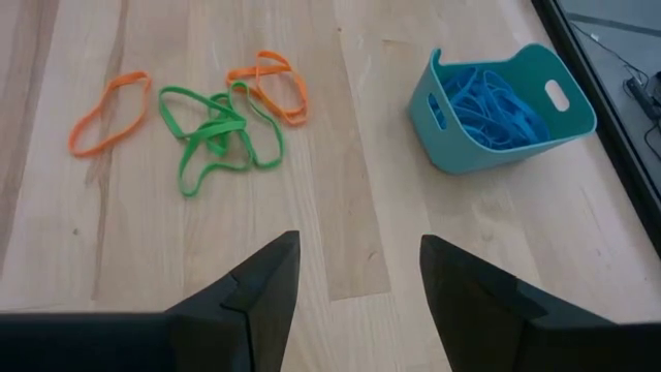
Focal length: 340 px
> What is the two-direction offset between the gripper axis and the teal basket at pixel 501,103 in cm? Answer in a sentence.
To point right at the teal basket at pixel 501,103, I need to shift 15.0 centimetres right and 1.9 centimetres up.
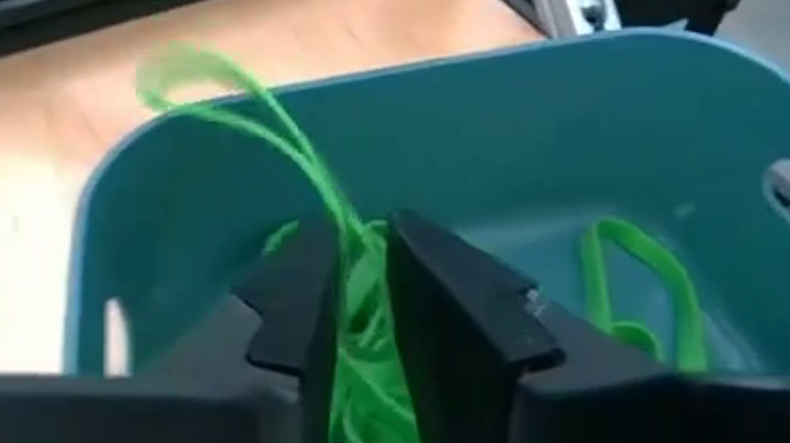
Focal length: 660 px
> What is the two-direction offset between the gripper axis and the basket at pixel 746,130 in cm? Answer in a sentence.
To point right at the basket at pixel 746,130, I need to shift 9.6 centimetres right and 0.3 centimetres up.
